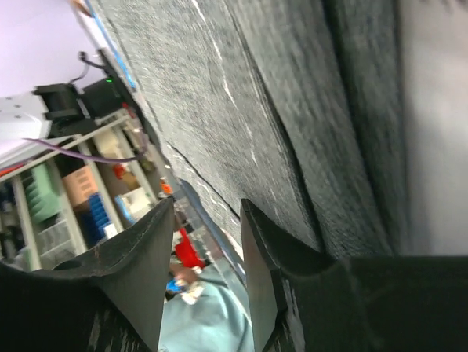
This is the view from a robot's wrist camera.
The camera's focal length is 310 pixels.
Tell me whether the stitched grey cloth at (265,73) is left or right of the end effector.
=> right
camera to the stitched grey cloth at (265,73) distance pls
I need it in inches. Just the number.
=> 2.9
